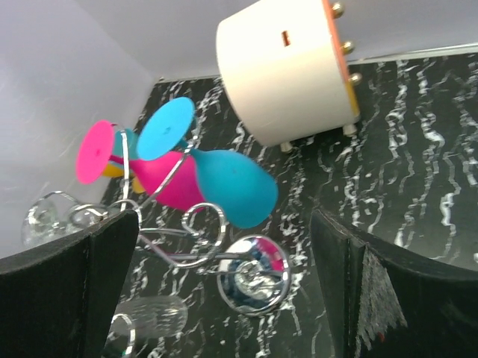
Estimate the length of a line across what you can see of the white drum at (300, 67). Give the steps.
Actual size ≈ 17.0 cm
Edge pixels: (225, 88), (342, 57)
Size in the image = sqrt((342 - 225)^2 + (88 - 57)^2) = 121 px
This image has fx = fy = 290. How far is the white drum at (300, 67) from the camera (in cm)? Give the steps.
Depth = focal length * actual size / size in the image = 290 * 17.0 / 121 = 40.7 cm
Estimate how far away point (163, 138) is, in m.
0.28
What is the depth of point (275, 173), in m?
0.60
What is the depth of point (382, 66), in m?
0.59
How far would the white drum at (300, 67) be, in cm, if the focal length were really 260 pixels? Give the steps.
Depth = focal length * actual size / size in the image = 260 * 17.0 / 121 = 36.5 cm
